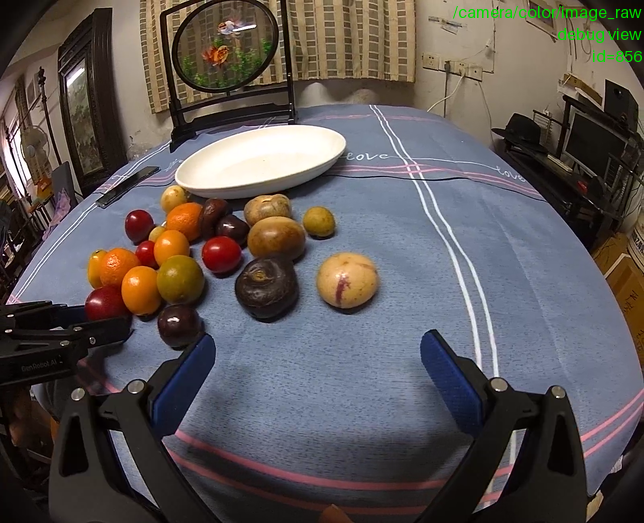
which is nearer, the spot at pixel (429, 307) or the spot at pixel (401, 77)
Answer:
spot at pixel (429, 307)
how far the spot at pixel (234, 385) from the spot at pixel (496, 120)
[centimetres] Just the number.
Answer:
155
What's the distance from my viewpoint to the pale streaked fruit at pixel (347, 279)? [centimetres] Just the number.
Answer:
15
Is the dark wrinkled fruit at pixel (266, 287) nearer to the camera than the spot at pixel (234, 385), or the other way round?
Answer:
spot at pixel (234, 385)
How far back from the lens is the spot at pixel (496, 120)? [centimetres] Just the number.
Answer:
92
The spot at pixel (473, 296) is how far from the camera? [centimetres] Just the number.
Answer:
15
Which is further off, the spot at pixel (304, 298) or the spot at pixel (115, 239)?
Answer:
spot at pixel (115, 239)
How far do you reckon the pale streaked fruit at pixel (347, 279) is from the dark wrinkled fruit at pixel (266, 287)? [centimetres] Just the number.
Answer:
5
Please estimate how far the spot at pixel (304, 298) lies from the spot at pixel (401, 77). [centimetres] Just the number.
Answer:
114
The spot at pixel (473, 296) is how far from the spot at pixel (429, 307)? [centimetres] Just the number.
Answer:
4
